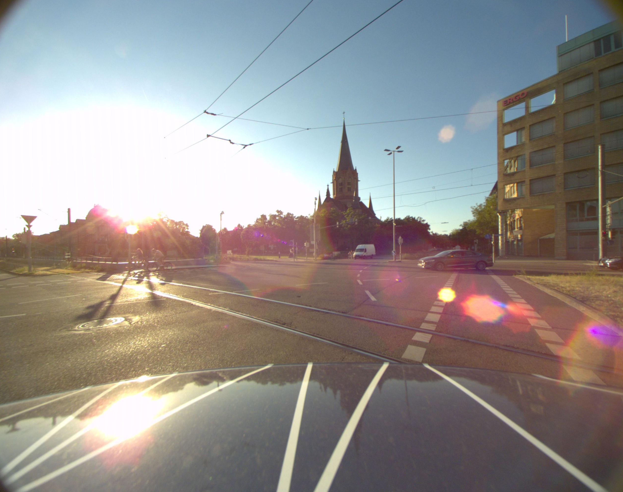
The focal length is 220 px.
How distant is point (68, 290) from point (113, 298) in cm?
443

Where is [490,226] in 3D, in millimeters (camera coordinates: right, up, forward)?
(32110, 3435, 40583)

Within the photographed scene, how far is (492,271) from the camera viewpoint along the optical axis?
1558cm

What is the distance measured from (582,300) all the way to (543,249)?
42154mm

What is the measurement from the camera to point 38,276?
53.5 feet

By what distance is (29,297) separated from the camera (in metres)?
8.73

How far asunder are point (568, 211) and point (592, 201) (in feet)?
7.79

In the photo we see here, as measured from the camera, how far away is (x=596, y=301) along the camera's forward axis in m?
6.06

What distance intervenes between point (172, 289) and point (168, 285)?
1560 mm

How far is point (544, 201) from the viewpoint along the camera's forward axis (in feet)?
92.5

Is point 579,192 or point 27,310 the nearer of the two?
point 27,310

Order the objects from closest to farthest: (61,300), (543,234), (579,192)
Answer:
(61,300), (579,192), (543,234)

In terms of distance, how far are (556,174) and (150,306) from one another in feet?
136

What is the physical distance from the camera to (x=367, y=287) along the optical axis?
924cm

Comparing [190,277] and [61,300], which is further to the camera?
[190,277]

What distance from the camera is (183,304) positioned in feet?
23.1

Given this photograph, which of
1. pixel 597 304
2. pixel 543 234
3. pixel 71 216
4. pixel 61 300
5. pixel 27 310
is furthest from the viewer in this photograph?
pixel 543 234

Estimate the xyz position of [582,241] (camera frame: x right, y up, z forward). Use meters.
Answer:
(31.47, 0.50, 26.31)

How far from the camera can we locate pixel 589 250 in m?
25.9

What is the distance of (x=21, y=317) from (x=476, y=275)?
761 inches

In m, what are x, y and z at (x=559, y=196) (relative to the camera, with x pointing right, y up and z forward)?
(29.70, 5.89, 27.20)

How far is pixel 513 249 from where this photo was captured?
152 feet
